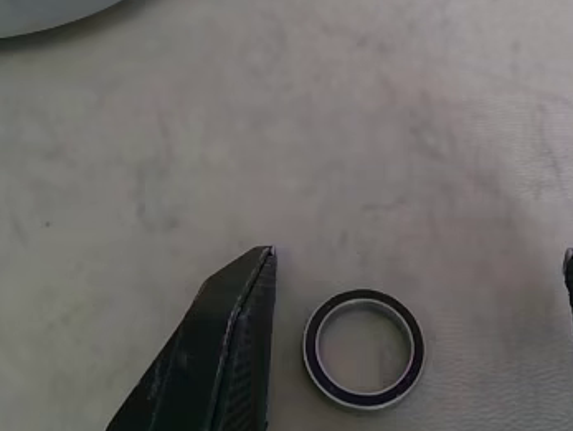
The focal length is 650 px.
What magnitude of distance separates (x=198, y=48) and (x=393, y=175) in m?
0.05

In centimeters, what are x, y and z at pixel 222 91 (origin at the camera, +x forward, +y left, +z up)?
(13.2, 1.3, 2.5)

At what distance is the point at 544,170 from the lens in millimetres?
123

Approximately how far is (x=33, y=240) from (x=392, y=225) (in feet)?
0.20

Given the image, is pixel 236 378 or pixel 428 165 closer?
pixel 236 378

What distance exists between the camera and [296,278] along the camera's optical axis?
11.2 cm

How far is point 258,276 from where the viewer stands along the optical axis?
9.9 centimetres

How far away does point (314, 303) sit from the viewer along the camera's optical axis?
0.11 metres

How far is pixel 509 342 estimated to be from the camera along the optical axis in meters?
0.11

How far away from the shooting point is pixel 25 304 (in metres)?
0.11

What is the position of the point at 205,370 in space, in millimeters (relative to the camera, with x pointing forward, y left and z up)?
(76, 9, -17)

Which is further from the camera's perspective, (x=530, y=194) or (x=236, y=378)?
(x=530, y=194)

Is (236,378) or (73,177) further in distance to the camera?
(73,177)

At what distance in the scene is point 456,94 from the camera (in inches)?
5.23

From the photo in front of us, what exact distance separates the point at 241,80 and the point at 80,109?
0.03m

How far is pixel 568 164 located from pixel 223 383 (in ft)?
0.28

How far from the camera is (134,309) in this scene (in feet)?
0.36

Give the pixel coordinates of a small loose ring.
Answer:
[364, 350]
